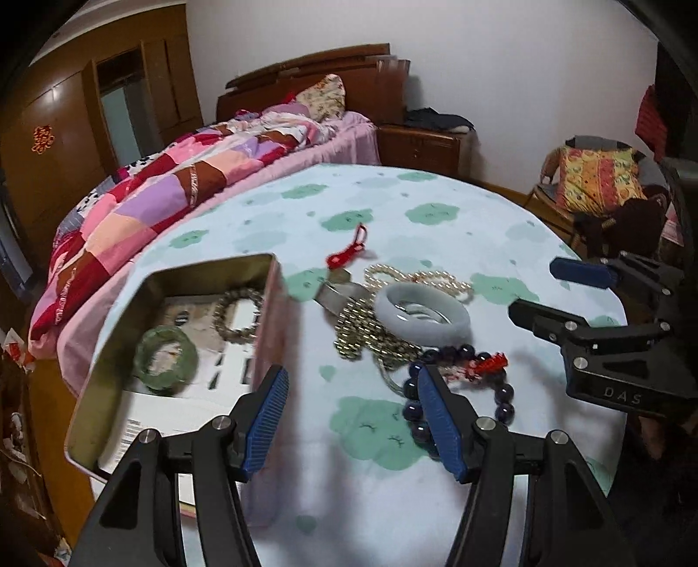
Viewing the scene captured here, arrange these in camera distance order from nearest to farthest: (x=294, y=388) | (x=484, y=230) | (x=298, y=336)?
(x=294, y=388), (x=298, y=336), (x=484, y=230)

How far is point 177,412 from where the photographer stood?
15.6cm

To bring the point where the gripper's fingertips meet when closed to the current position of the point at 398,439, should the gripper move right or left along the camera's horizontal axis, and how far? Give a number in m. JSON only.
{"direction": "right", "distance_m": 0.028}

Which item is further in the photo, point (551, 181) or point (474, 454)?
point (551, 181)

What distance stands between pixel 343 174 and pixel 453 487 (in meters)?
0.45

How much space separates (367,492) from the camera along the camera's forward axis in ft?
0.41

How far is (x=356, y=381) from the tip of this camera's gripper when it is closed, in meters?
0.05

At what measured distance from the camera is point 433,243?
277 mm

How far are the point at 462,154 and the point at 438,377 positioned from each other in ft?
5.32

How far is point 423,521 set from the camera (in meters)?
0.11

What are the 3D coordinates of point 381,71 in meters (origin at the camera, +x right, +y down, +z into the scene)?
(0.187, -1.459, 1.235)

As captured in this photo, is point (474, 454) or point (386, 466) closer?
point (474, 454)

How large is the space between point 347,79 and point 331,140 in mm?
642

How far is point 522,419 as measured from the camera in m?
0.14

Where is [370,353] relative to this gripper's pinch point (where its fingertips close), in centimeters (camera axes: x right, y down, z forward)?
(1.3, 0.3, 6.2)

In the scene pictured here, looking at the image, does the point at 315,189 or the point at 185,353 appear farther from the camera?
the point at 315,189

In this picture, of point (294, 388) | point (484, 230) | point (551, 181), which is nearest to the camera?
point (294, 388)

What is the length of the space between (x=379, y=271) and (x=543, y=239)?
0.21 m

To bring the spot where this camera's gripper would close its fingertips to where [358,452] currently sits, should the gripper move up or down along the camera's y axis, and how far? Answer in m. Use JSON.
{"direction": "down", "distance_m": 0.056}

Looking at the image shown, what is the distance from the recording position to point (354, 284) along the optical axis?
231mm

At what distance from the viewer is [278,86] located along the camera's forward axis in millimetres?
1610

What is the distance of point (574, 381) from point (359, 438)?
0.407 feet

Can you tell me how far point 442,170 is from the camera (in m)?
1.37

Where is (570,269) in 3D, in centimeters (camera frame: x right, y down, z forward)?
(16.6, -2.4, 15.3)

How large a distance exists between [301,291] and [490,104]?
5.998 ft

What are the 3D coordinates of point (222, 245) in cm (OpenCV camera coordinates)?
(-16.6, -7.1, 31.3)

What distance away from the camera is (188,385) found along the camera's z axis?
0.572 ft
